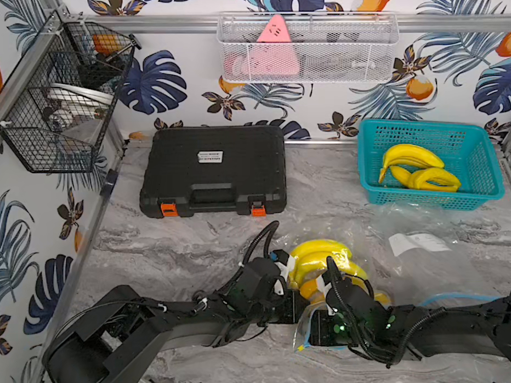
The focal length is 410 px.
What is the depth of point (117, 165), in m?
1.250
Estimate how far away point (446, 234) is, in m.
1.013
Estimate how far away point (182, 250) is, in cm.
101.2
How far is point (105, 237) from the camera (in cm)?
103.9
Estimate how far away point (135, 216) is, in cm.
107.5
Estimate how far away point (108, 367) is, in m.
0.450
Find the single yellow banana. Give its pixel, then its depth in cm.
(431, 178), 105.4 cm
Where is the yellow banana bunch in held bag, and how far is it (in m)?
(407, 154), 1.107 m
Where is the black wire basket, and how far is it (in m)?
(75, 85), 0.824 m
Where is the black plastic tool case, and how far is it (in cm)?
(219, 171), 108.2 cm
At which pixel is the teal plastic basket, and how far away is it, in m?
(466, 151), 1.169 m
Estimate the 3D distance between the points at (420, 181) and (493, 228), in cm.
22.7
